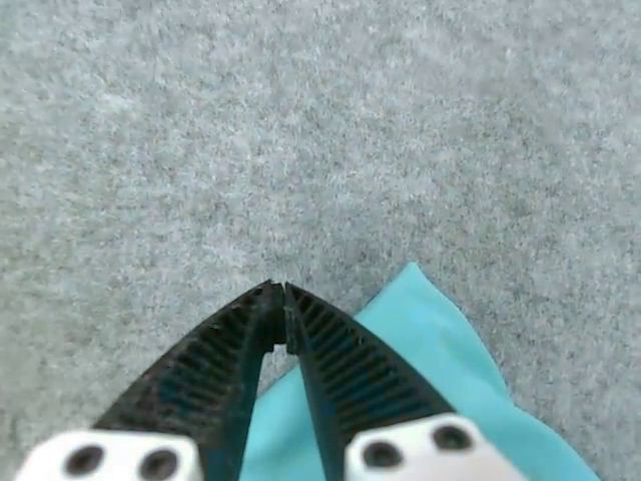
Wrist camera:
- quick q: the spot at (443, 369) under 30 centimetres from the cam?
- Yes.
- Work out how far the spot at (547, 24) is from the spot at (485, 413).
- ~17.9 centimetres
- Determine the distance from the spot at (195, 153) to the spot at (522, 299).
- About 14.6 centimetres apart.
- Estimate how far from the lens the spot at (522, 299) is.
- 19.0 centimetres, roughly.
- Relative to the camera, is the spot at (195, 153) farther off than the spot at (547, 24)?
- No.
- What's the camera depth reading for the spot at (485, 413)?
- Looks like 16.2 centimetres.
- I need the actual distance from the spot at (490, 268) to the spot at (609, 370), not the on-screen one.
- They're about 6.6 centimetres apart.
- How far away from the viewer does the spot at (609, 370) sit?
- The spot at (609, 370) sits about 19.1 centimetres away.
